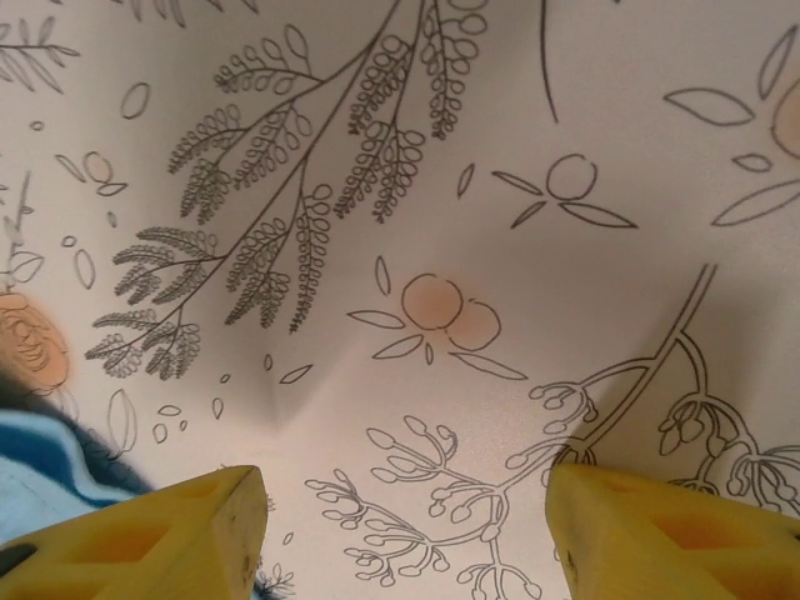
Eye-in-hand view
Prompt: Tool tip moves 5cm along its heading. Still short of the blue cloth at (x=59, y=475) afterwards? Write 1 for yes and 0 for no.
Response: 0

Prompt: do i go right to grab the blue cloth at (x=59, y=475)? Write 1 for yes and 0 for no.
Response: 0

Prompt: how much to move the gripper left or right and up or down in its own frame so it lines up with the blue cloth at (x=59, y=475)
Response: left: 9.2cm and down: 2.4cm

